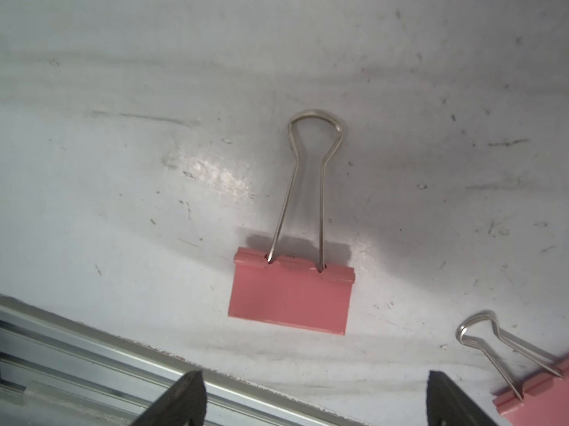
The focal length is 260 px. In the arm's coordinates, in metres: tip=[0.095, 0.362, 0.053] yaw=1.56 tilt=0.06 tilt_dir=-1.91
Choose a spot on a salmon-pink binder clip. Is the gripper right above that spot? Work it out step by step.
Salmon-pink binder clip: pixel (290, 299)
Spot straight below the gripper: (321, 335)
Offset right in the image ≈ -0.013 m
Offset up in the image ≈ 0.015 m
Image right, in the arm's axes = (cos(yaw), sin(yaw)) = (cos(1.56), sin(1.56)) = (0.011, 1.000)
Image up, in the arm's axes = (-sin(yaw), cos(yaw)) = (-1.000, 0.011)
Move = offset right × image right + offset up × image up = -0.013 × (0.011, 1.000) + 0.015 × (-1.000, 0.011) = (-0.015, -0.013) m
Target = tip + move = (0.095, 0.362) + (-0.015, -0.013) = (0.080, 0.349) m
Length of the move = √((-0.015)² + (-0.013)²) = 0.01985 m
Lined up (within 0.02 m)? 0.01985 < 0.02, so yes
